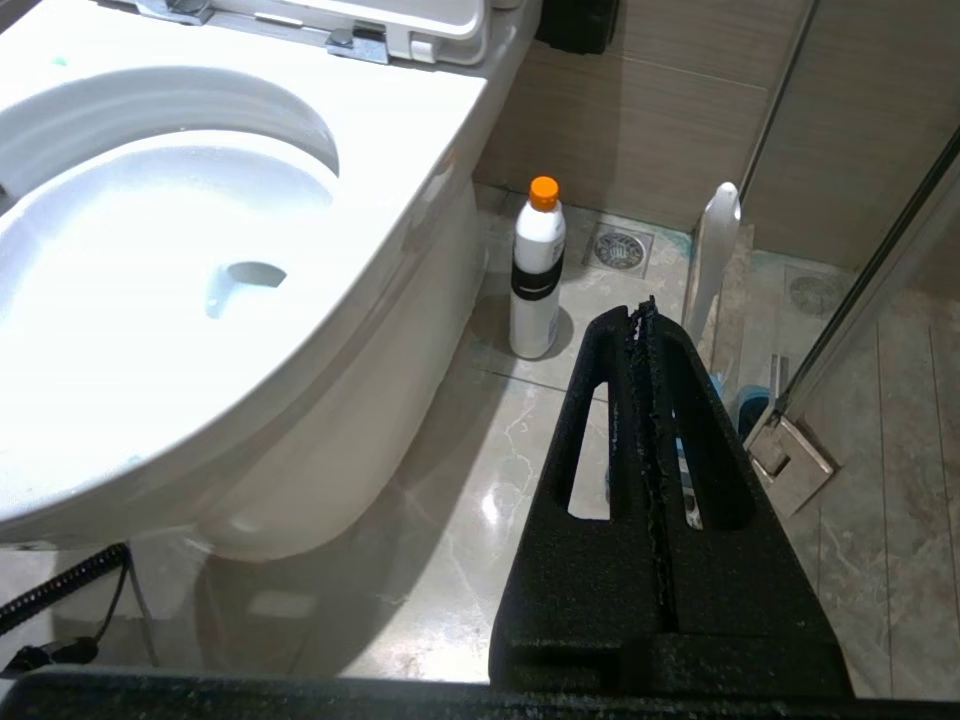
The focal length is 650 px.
Operator: check: width of the cleaner < 5 in?
Robot: Yes.
Operator: Depth to the cleaner, please. Use inches.
Robot: Approximately 30.3 in.
Operator: what is distance of the toilet bowl to the camera
Use inches.
Robot: Approximately 22.7 in.
